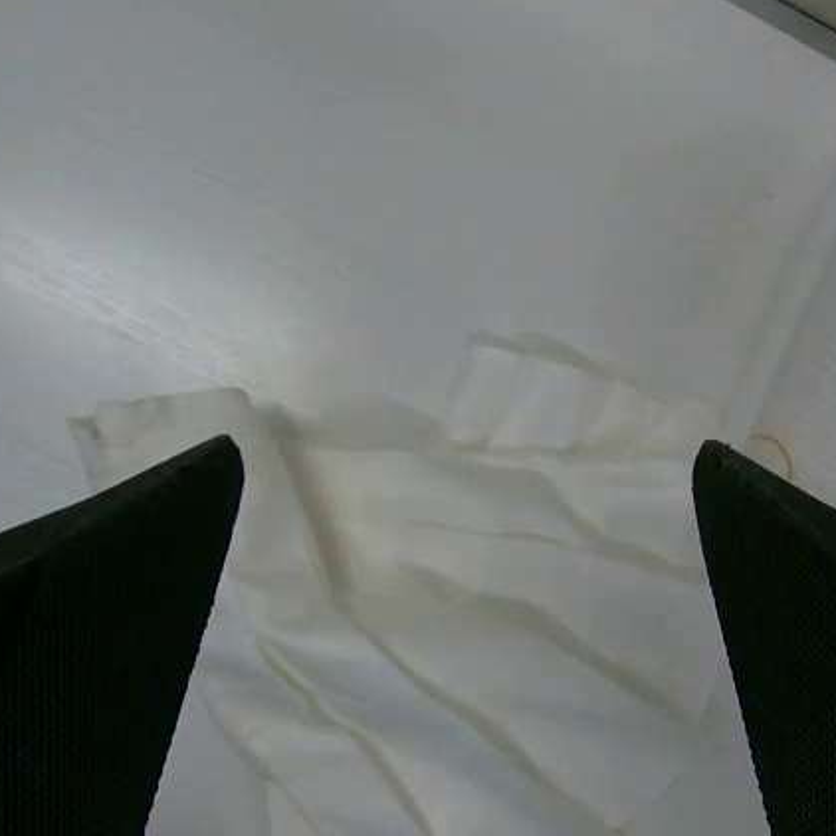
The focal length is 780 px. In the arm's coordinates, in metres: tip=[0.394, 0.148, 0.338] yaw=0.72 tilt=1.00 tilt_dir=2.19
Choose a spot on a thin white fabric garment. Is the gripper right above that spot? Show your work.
Thin white fabric garment: pixel (462, 638)
Spot straight below the gripper: (413, 452)
Gap right in the image ≈ 0.025 m
Gap up in the image ≈ -0.097 m
Image right, in the arm's axes = (cos(yaw), sin(yaw)) = (cos(0.72), sin(0.72)) = (0.752, 0.659)
Image up, in the arm's axes = (-sin(yaw), cos(yaw)) = (-0.659, 0.752)
Move = gap right × image right + gap up × image up = 0.025 × (0.752, 0.659) + (-0.097) × (-0.659, 0.752) = (0.083, -0.056) m
New position = tip + move = (0.394, 0.148) + (0.083, -0.056) = (0.477, 0.092) m
Length of the move = √(0.083² + (-0.056)²) = 0.100 m
Lined up (within 0.02 m)? 0.100 ≥ 0.02, so no
